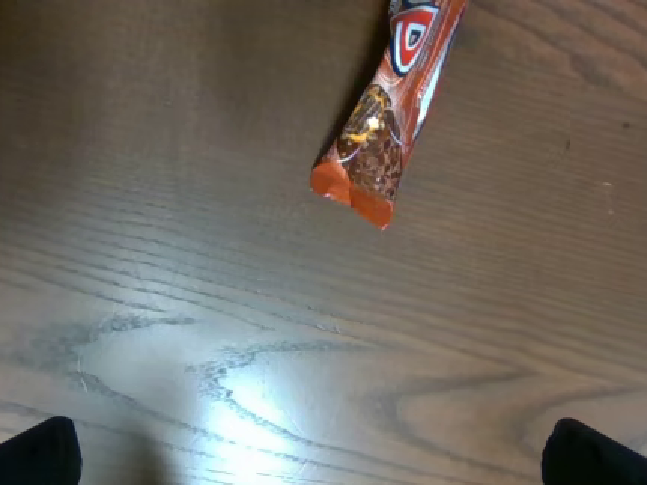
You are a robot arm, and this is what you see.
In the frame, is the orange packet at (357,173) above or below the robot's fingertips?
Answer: Above
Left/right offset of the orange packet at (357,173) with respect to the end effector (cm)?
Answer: 2.5 cm to the right
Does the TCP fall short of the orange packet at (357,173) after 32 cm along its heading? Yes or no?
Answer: No
